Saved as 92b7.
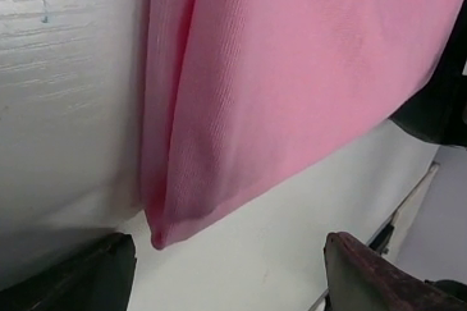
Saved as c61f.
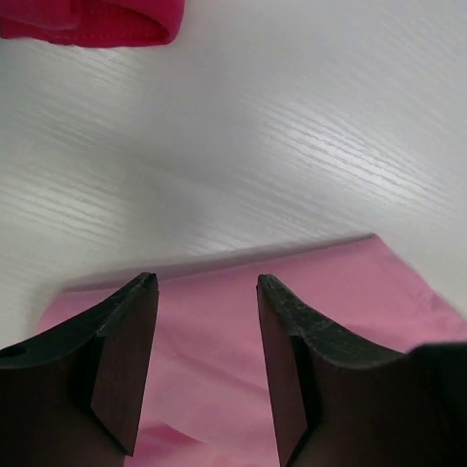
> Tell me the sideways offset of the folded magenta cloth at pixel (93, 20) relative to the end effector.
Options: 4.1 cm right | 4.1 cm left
4.1 cm left
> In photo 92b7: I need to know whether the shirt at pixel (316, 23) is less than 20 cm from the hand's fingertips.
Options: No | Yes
Yes
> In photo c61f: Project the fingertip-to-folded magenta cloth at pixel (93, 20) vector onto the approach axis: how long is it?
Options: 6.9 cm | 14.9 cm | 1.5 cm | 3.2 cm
6.9 cm
